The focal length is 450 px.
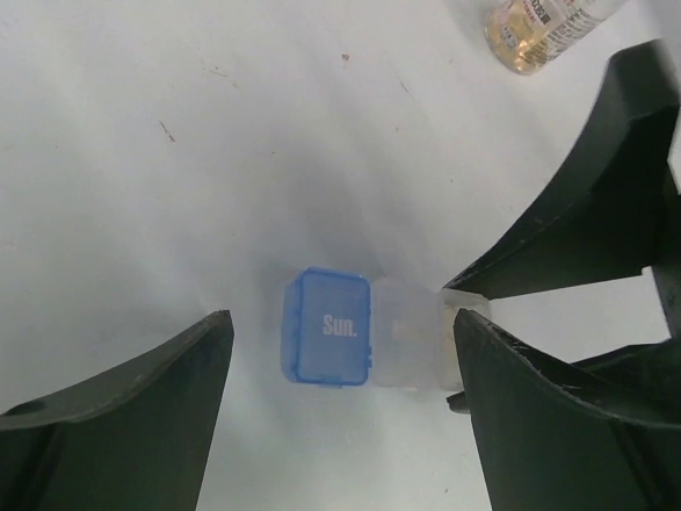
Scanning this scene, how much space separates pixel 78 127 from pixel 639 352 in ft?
0.65

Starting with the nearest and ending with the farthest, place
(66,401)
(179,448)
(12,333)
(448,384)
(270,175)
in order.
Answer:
1. (66,401)
2. (179,448)
3. (12,333)
4. (448,384)
5. (270,175)

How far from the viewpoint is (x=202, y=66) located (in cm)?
20.3

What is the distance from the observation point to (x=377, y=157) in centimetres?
23.0

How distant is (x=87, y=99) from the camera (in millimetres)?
177

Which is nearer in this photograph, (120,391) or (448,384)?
(120,391)

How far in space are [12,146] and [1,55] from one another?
0.122 feet

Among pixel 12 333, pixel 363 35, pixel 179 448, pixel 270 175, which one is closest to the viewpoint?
pixel 179 448

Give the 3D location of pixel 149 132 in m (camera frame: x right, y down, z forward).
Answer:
(-0.078, -0.050, 0.184)

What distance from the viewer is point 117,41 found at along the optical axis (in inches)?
7.44

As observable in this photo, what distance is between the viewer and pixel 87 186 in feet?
0.56

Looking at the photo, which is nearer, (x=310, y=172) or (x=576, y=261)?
(x=576, y=261)

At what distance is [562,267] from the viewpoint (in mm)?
161

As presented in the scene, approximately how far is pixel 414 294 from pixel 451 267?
0.05 m

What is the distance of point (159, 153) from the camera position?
0.18m

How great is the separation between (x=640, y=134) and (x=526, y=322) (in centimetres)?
15.5

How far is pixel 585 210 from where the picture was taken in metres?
0.13

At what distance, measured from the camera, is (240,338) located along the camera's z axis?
178 mm

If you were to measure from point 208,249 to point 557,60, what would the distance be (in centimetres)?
28.8

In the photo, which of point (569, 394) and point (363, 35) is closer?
point (569, 394)

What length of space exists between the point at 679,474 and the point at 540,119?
0.937ft

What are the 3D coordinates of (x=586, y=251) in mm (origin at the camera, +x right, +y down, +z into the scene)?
(82, -1, 148)

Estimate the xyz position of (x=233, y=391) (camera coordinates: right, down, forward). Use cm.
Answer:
(-4.0, 5.1, 17.1)
